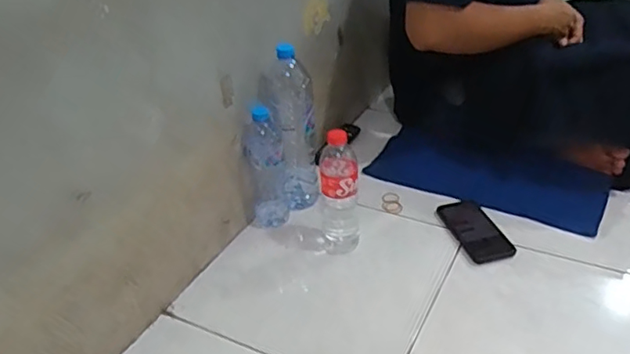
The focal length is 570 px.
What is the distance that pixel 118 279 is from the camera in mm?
791

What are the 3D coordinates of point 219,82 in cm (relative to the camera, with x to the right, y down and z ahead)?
(-14.7, -14.5, 87.9)

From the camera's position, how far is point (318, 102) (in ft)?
3.950

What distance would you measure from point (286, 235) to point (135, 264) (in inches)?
11.81

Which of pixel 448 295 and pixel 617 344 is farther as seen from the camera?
pixel 448 295

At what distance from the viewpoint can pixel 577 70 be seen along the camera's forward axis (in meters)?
1.091

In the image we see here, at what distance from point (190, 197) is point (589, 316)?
2.066 ft

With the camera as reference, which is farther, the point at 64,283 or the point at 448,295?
the point at 448,295

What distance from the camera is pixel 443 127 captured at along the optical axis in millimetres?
1201

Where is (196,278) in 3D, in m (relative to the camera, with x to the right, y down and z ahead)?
(-0.198, 0.170, 0.955)

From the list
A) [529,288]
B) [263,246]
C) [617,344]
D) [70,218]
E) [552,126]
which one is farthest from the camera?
[552,126]

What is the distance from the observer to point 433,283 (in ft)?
3.050

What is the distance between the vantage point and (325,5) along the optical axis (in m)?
1.094

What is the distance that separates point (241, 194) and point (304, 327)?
10.71 inches

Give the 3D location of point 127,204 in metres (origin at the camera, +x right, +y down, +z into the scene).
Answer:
(-0.248, 0.037, 0.759)

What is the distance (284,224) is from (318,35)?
0.373 metres

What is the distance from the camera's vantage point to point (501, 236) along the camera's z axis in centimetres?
100.2

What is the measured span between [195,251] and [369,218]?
1.049 ft

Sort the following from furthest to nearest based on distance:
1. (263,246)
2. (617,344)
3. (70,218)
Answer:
(263,246) > (617,344) > (70,218)

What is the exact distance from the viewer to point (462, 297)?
903 mm

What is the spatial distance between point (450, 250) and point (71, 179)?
63.1 cm

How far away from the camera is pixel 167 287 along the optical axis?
893mm
